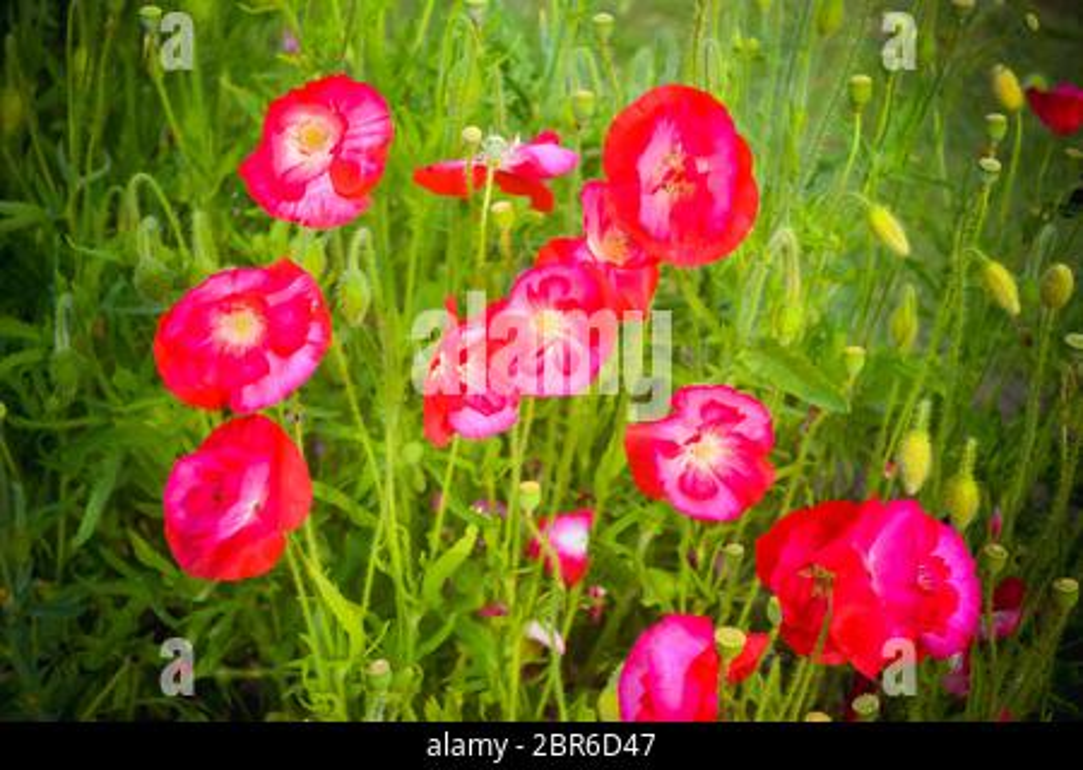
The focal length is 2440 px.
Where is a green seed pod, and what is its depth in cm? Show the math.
Location: (915, 453)
Edges: (910, 494), (925, 400)
Size in the image = sqrt((925 - 910)**2 + (494 - 400)**2) = 95 px
True size ~ 3.0 cm
Depth = focal length * true size / size in the image = 2440 * 3.0 / 95 = 77.1 cm
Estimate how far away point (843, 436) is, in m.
0.910
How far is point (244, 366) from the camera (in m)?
0.743
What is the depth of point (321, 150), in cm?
79.2
